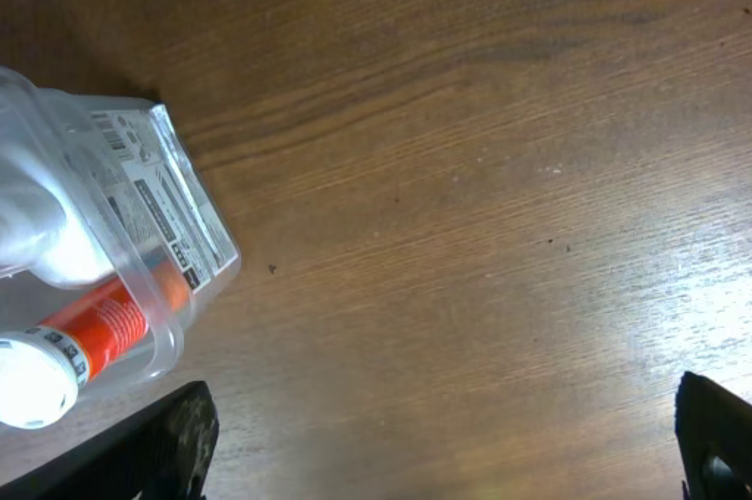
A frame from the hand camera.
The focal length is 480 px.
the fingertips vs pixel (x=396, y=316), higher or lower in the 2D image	lower
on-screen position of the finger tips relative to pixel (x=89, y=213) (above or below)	below
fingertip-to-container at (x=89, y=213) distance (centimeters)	16
